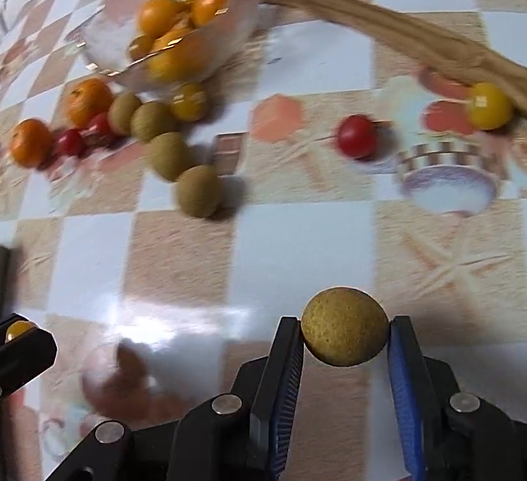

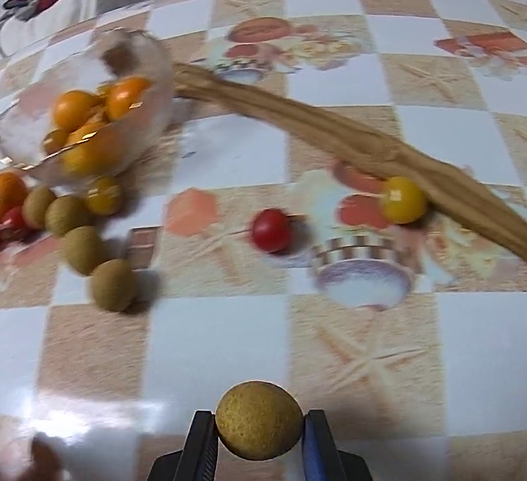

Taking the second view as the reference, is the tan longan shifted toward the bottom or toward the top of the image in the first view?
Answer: toward the top
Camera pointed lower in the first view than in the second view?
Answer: yes
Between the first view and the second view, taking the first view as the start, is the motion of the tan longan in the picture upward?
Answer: no
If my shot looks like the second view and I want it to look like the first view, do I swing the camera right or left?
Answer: left
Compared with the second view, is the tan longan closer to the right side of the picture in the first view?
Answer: yes
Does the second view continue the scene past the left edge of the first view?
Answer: no
